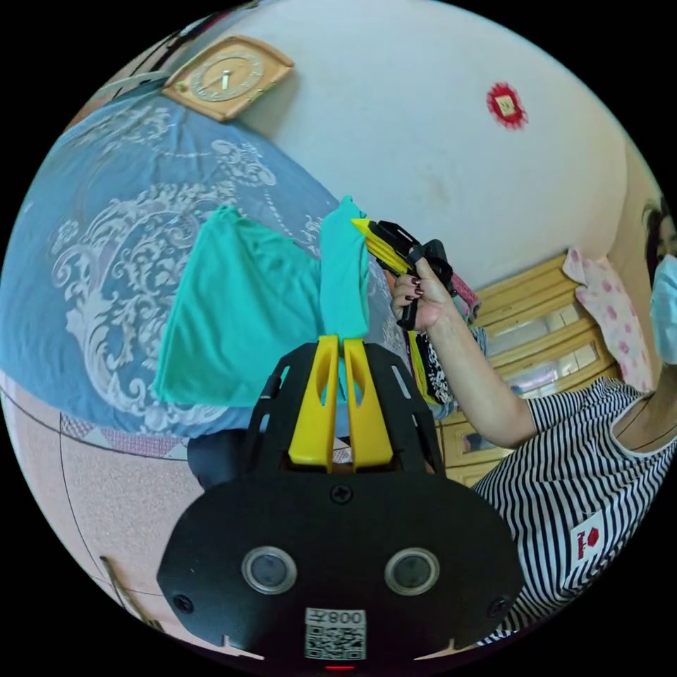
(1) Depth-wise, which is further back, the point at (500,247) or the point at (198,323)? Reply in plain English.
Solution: That would be the point at (500,247).
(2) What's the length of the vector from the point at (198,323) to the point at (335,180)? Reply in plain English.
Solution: I get 37.5 inches.
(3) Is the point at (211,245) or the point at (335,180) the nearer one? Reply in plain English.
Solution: Looks like the point at (211,245).
